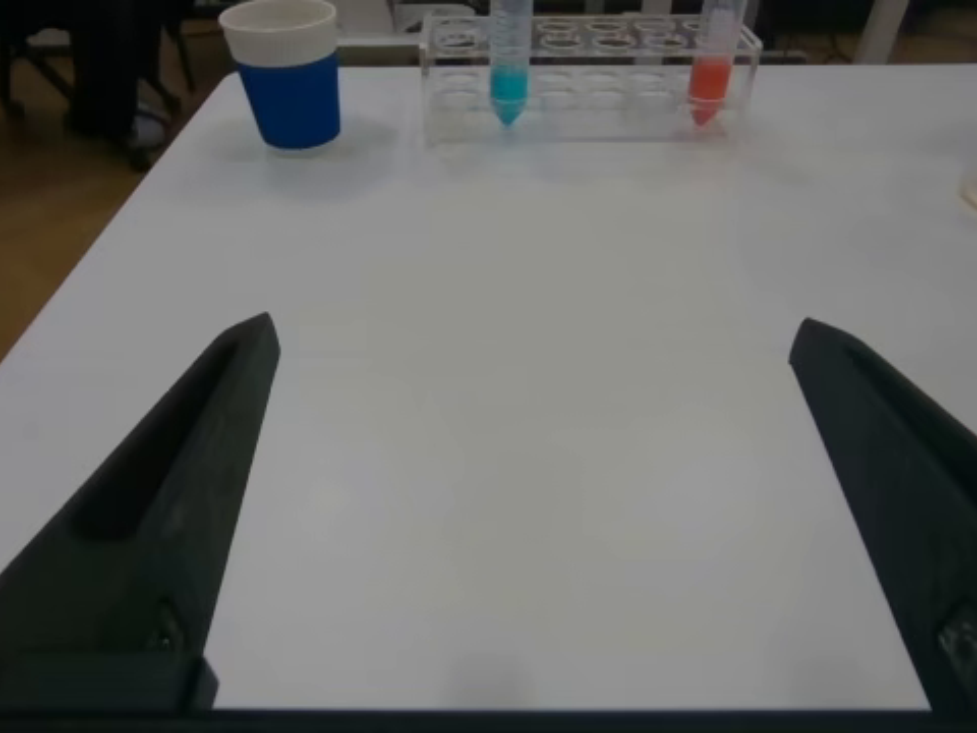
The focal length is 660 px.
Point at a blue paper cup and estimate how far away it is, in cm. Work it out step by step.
Pixel: (279, 31)
Edge pixels: (240, 77), (336, 74)
Apparent span = √((336 − 240)² + (77 − 74)²) = 96 px
Real span ≈ 6.3 cm
Distance = focal length × real span / apparent span = 660 × 6.3 / 96 = 43.3 cm
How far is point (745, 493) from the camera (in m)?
0.268
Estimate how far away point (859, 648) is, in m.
0.223
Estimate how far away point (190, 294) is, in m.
0.366
